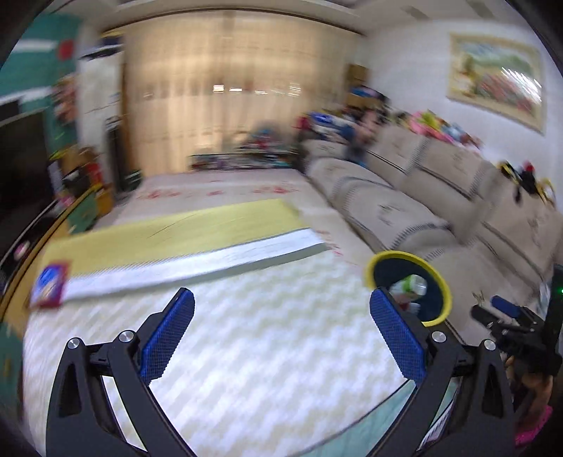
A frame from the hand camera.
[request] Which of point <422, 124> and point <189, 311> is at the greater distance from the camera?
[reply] Point <422, 124>.
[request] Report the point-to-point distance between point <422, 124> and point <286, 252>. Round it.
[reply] Approximately 201 cm.
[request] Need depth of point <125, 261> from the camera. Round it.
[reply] Approximately 32 cm.
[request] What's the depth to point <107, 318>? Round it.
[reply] Approximately 23 cm.
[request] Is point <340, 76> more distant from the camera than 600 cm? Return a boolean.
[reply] False
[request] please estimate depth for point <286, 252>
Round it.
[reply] Approximately 40 cm.
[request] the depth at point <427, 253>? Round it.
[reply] Approximately 90 cm.
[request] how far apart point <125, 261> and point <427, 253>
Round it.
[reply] Approximately 118 cm.
